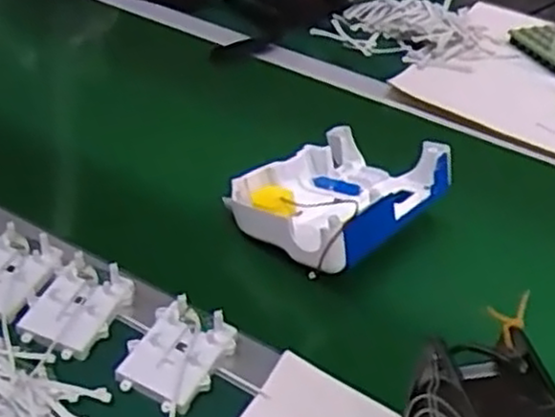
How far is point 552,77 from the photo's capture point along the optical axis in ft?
3.13

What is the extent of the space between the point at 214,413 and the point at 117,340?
98 mm

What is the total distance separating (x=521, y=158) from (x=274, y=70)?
0.31 metres

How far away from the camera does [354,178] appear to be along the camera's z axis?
2.441 ft

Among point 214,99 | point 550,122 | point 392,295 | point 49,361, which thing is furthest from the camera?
point 214,99

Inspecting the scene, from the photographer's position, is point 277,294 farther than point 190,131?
No

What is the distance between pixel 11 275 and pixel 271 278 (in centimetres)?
22.5

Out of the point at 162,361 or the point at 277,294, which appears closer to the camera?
the point at 162,361

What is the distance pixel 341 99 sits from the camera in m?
0.92

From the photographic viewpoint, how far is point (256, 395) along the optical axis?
1.835 ft

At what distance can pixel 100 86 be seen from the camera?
106.8cm

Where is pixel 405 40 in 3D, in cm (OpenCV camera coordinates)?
(16.5, -21.7, 98.6)

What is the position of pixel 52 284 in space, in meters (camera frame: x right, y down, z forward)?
(-0.181, 0.061, 0.600)

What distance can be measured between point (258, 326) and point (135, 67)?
1.545ft

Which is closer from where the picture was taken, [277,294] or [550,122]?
[277,294]

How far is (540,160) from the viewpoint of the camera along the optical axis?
832mm

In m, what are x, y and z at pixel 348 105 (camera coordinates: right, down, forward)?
(0.086, -0.124, 0.918)

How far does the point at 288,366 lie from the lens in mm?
574

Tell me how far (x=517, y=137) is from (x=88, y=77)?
0.60 metres

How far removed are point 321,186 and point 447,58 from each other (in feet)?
1.09

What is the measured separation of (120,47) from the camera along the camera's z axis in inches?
40.88

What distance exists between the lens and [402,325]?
67.8cm

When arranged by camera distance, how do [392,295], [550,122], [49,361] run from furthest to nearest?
[550,122] → [392,295] → [49,361]
